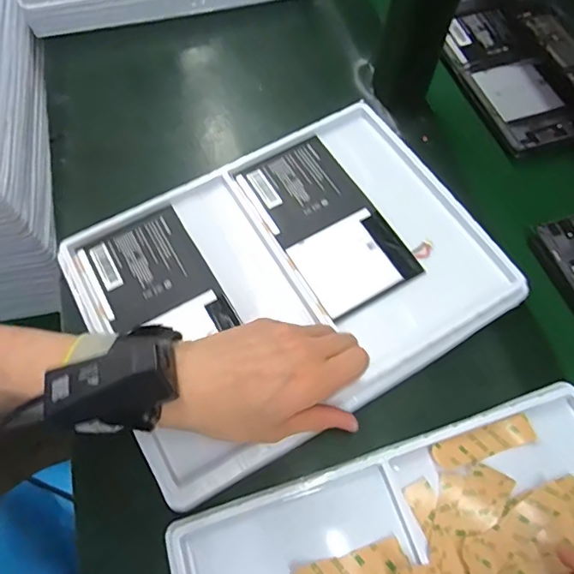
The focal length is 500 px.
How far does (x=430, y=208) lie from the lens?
0.45m

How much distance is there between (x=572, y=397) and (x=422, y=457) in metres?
0.13

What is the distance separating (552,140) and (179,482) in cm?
47.8

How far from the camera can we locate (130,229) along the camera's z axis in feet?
1.47

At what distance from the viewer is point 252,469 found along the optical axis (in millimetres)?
376

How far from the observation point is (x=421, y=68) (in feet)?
1.64

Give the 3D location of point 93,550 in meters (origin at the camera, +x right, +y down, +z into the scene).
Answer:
(-0.158, 0.216, 0.413)

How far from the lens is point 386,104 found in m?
0.54

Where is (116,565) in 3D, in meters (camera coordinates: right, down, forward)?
(-0.138, 0.226, 0.409)

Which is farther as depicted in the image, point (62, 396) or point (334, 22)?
point (334, 22)

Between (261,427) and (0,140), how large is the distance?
1.320 feet

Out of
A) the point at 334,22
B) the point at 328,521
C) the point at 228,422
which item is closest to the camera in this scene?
the point at 228,422

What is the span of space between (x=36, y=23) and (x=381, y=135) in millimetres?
423

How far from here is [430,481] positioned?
36.7 cm

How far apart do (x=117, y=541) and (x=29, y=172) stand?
0.39m

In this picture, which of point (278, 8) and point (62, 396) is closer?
point (62, 396)

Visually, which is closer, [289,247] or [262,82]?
[289,247]

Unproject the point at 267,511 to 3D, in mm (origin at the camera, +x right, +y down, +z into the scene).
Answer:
(-14, 161, 362)

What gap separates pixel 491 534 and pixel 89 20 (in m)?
0.66

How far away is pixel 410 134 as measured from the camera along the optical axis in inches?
20.57

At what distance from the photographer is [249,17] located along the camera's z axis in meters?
0.62

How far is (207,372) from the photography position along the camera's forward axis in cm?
31.6

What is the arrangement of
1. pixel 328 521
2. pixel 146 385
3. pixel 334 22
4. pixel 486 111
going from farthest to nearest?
pixel 334 22 → pixel 486 111 → pixel 328 521 → pixel 146 385
